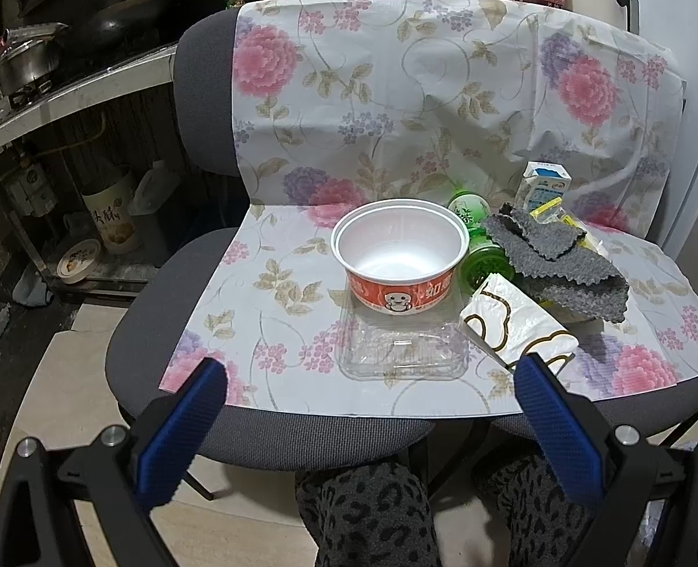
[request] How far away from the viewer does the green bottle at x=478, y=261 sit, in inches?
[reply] The green bottle at x=478, y=261 appears at a camera distance of 14.6 in.
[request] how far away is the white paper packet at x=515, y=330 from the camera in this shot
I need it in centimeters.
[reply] From the lens, the white paper packet at x=515, y=330 is about 33.5 cm away.
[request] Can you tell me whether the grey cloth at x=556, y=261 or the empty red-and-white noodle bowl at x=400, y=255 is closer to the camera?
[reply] Between the empty red-and-white noodle bowl at x=400, y=255 and the grey cloth at x=556, y=261, the nearer to the camera turns out to be the grey cloth.
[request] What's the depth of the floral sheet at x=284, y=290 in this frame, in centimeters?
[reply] The estimated depth of the floral sheet at x=284, y=290 from the camera is 45.2 cm.
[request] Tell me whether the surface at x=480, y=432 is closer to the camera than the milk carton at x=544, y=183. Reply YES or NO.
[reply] YES
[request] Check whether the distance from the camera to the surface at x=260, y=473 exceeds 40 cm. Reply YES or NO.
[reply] YES
